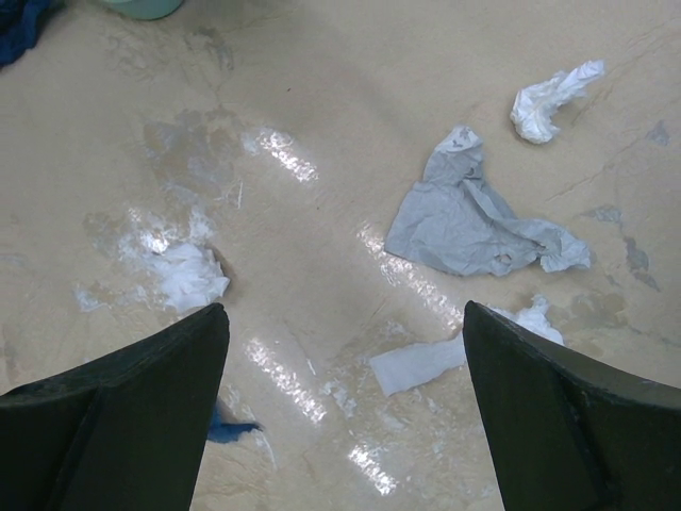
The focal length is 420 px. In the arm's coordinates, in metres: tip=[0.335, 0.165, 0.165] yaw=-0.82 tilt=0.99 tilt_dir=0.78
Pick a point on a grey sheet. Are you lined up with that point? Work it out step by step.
Grey sheet: at (468, 224)
Spot straight below the gripper: (355, 311)
Offset right in the image ≈ 0.079 m
Offset up in the image ≈ 0.061 m
Image right, in the arm's axes = (cos(yaw), sin(yaw)) = (cos(-0.82), sin(-0.82)) = (0.682, -0.731)
Image up, in the arm's axes = (-sin(yaw), cos(yaw)) = (0.731, 0.682)
Move = offset right × image right + offset up × image up = 0.079 × (0.682, -0.731) + 0.061 × (0.731, 0.682) = (0.098, -0.016) m
Target = tip + move = (0.335, 0.165) + (0.098, -0.016) = (0.433, 0.149) m
Length of the move = √(0.098² + (-0.016)²) = 0.099 m
Lined up (within 0.02 m)? 0.099 ≥ 0.02, so no
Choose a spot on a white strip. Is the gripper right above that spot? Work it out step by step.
White strip: at (415, 367)
Spot straight below the gripper: (355, 311)
Offset right in the image ≈ 0.041 m
Offset up in the image ≈ -0.038 m
Image right, in the arm's axes = (cos(yaw), sin(yaw)) = (cos(-0.82), sin(-0.82)) = (0.682, -0.731)
Image up, in the arm's axes = (-sin(yaw), cos(yaw)) = (0.731, 0.682)
Move = offset right × image right + offset up × image up = 0.041 × (0.682, -0.731) + (-0.038) × (0.731, 0.682) = (0.000, -0.056) m
Target = tip + move = (0.335, 0.165) + (0.000, -0.056) = (0.335, 0.109) m
Length of the move = √(0.000² + (-0.056)²) = 0.056 m
Lined up (within 0.02 m)? 0.056 ≥ 0.02, so no
